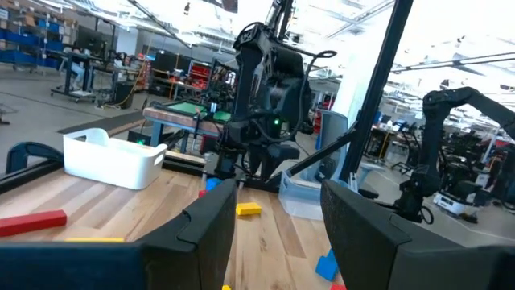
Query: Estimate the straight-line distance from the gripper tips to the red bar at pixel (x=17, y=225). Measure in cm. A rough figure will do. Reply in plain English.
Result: That's about 43 centimeters.
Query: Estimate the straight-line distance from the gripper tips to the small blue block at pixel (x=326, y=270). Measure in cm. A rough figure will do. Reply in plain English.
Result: That's about 39 centimeters.
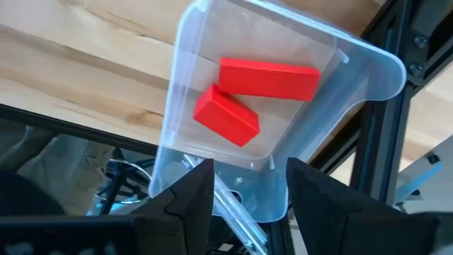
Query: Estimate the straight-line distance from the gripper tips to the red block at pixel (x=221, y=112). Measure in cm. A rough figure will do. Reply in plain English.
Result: That's about 11 centimeters.
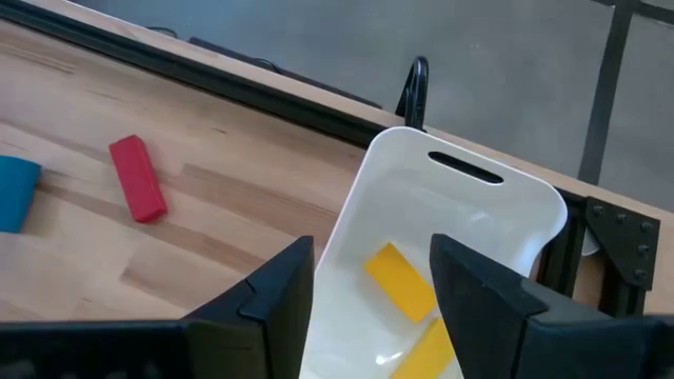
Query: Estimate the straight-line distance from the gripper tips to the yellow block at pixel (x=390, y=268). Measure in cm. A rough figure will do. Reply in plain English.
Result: That's about 18 centimeters.
